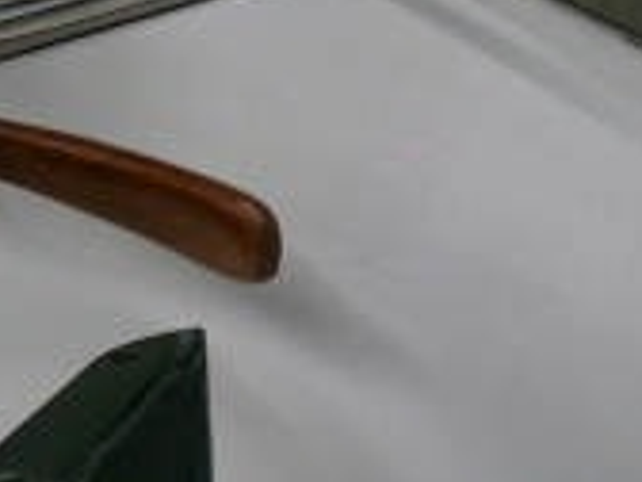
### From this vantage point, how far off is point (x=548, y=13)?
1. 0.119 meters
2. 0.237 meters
2.

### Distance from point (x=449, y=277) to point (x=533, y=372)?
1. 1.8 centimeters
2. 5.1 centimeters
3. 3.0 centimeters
3.

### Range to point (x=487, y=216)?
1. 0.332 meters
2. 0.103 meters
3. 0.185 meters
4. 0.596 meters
3.

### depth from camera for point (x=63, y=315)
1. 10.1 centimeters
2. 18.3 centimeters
2.

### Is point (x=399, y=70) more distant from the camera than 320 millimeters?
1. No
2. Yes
1.

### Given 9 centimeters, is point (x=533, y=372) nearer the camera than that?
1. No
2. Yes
1.

